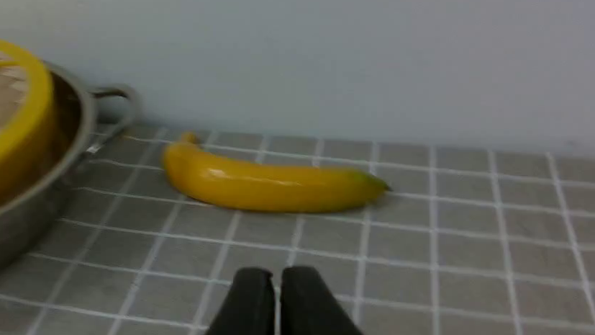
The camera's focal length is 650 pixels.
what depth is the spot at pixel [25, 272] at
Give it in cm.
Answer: 43.8 cm.
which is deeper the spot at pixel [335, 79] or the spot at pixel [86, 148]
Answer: The spot at pixel [335, 79].
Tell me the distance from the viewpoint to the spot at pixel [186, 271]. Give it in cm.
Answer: 44.5 cm.
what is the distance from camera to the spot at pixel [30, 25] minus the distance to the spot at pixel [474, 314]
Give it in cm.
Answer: 14.7 cm.
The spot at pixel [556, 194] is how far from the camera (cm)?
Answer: 52.9 cm.
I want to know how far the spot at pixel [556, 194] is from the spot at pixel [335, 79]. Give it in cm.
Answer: 19.8 cm.
